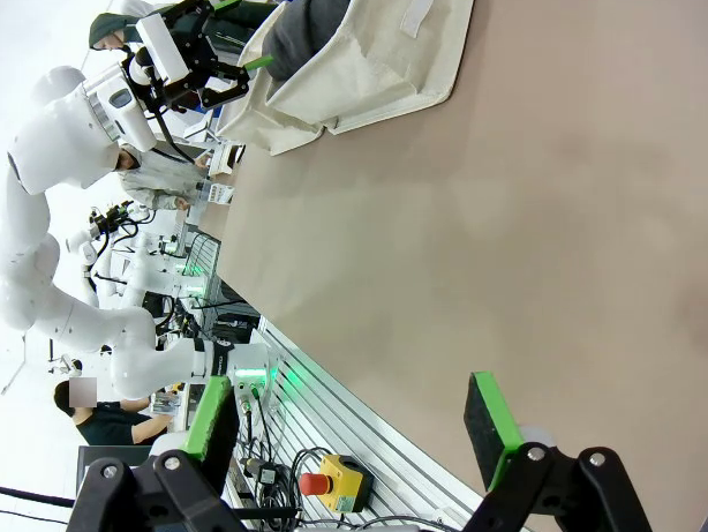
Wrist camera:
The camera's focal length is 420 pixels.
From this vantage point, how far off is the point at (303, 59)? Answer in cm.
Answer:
49.3 cm.
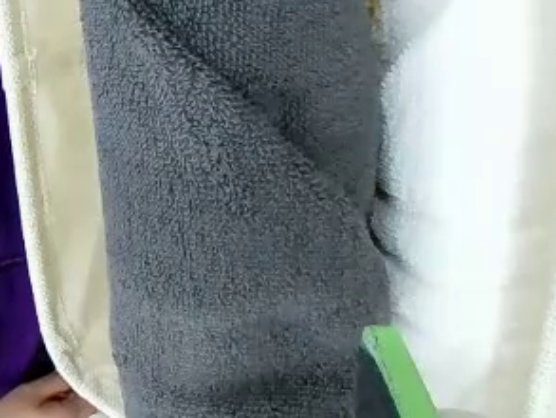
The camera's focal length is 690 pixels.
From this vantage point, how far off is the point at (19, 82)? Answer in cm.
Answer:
26.2 cm.
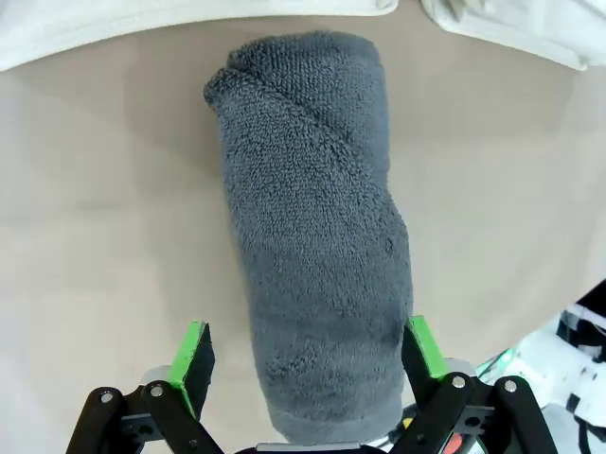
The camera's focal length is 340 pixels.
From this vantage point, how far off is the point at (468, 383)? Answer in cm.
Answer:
8.9 cm.
